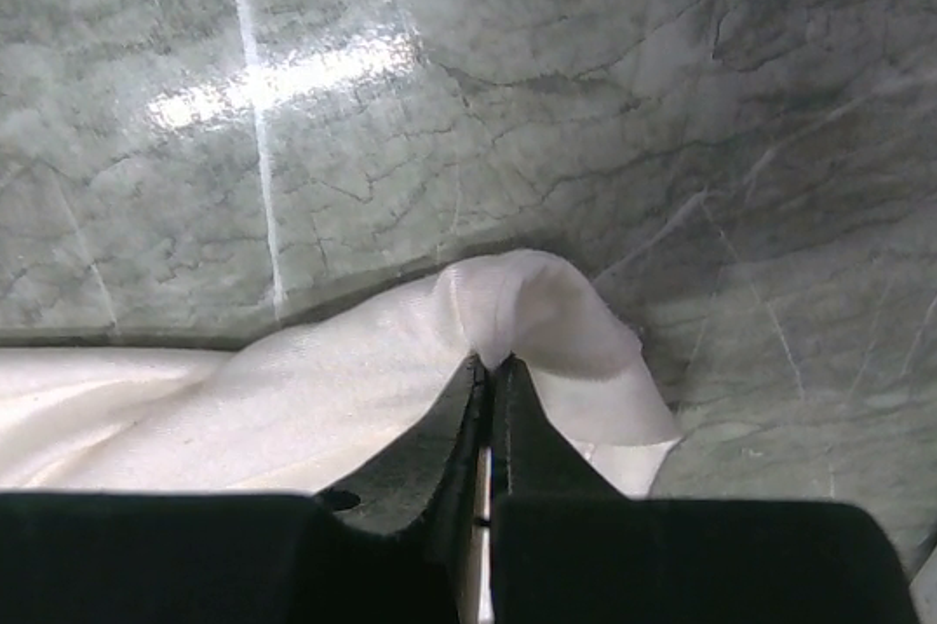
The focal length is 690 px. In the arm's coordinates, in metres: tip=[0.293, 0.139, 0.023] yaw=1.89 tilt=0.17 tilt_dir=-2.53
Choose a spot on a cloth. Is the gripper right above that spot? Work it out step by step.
Cloth: pixel (286, 413)
Where the gripper would land: (499, 334)
Gap right in the picture ≈ -0.052 m
Gap up in the picture ≈ -0.022 m
Picture right, in the arm's axes = (cos(yaw), sin(yaw)) = (cos(1.89), sin(1.89)) = (-0.314, 0.949)
Picture up, in the arm's axes = (-sin(yaw), cos(yaw)) = (-0.949, -0.314)
Move = gap right · picture right + gap up · picture up = -0.052 · (-0.314, 0.949) + (-0.022) · (-0.949, -0.314) = (0.037, -0.042) m
New position = tip + move = (0.293, 0.139) + (0.037, -0.042) = (0.330, 0.097) m
Length of the move = √(0.037² + (-0.042)²) = 0.056 m
Lined up (within 0.02 m)? 0.056 ≥ 0.02, so no
